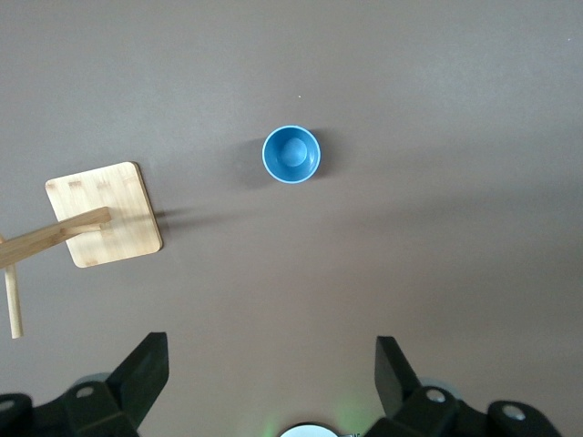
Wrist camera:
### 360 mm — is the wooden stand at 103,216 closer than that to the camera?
no

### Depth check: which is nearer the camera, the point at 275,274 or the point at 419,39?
point at 419,39

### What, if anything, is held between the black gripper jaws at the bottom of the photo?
The gripper is not holding anything.

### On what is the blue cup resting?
The blue cup is resting on a plain greyish surface.

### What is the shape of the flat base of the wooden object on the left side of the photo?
The base is roughly square with rounded corners.

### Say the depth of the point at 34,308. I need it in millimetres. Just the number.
652

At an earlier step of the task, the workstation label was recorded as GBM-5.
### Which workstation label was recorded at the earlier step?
GBM-5

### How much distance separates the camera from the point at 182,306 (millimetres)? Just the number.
649

